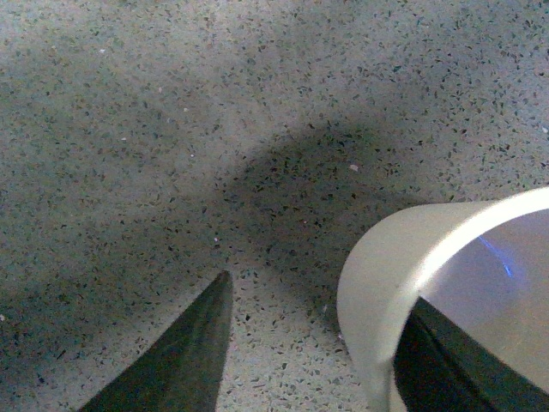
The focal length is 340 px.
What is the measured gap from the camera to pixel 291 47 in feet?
0.521

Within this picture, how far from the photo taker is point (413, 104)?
0.508 feet

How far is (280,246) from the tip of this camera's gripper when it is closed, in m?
0.050

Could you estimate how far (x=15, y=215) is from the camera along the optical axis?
0.156 metres

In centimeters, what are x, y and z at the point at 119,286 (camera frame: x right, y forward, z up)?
(-6.9, 15.1, -3.3)

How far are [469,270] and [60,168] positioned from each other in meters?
0.190

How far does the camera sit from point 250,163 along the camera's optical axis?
154mm

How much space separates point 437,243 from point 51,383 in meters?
0.167

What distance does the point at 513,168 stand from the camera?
5.96 inches

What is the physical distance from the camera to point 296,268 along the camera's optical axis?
150 millimetres

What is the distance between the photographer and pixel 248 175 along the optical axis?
0.154 metres

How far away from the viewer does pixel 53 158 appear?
158mm

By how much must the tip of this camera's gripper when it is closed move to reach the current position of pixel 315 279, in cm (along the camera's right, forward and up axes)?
(0.9, 4.8, -0.8)

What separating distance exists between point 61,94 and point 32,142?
0.086 ft

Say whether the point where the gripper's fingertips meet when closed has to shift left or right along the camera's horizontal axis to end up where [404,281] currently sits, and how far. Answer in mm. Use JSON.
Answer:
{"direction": "right", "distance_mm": 20}

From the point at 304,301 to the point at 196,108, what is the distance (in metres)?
0.100

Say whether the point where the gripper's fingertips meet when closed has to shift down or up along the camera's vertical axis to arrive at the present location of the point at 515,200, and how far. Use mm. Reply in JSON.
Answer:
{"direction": "up", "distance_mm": 24}

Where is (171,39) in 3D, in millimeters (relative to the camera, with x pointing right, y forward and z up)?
(-49, 161, 82)

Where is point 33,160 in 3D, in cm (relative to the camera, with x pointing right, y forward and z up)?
(-11.2, 15.8, 2.3)

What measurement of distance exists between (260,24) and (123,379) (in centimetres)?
15.6

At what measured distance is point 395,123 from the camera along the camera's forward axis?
0.154m

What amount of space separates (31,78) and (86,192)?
6.3 centimetres
